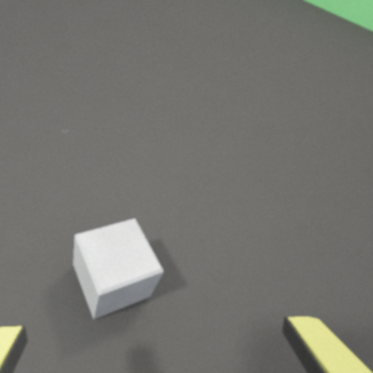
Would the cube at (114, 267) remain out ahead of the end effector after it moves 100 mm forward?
no
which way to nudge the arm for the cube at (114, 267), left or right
left
